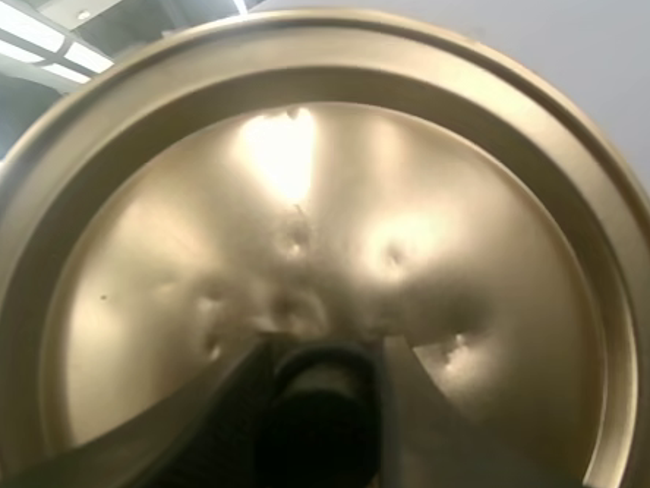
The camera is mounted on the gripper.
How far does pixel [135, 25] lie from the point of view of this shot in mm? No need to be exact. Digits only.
3172
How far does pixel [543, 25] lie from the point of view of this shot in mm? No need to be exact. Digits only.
420
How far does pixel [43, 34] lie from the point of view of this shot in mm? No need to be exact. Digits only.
2958
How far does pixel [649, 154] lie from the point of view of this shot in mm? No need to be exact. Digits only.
425
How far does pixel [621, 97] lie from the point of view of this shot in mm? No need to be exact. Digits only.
422
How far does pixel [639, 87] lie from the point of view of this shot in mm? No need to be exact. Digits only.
421
